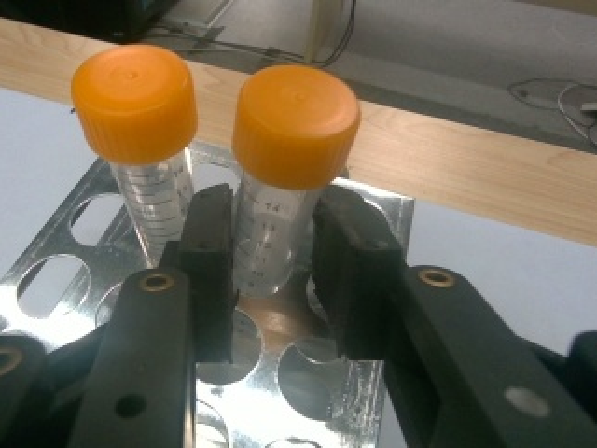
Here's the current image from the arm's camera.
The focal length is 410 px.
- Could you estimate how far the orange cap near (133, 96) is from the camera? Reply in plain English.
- The camera is 0.065 m from the orange cap near (133, 96).
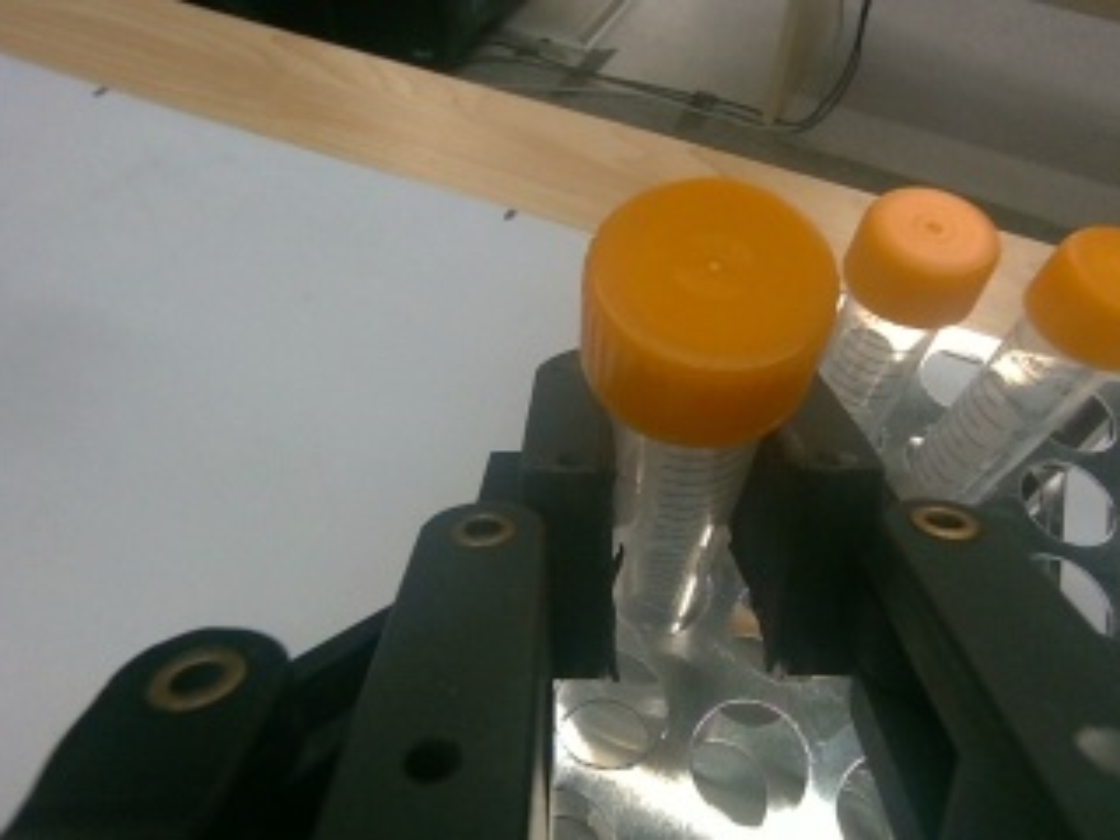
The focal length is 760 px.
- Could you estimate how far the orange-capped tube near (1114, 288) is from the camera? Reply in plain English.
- The camera is 0.109 m from the orange-capped tube near (1114, 288).
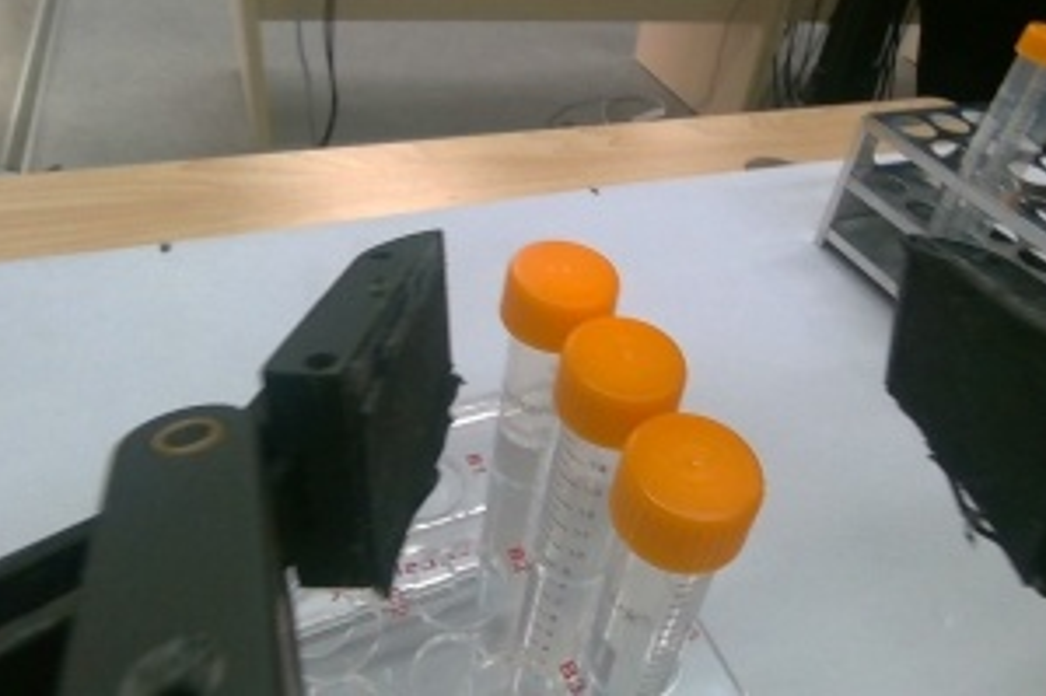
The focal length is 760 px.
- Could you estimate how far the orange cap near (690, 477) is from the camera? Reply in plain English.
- The camera is 0.105 m from the orange cap near (690, 477).
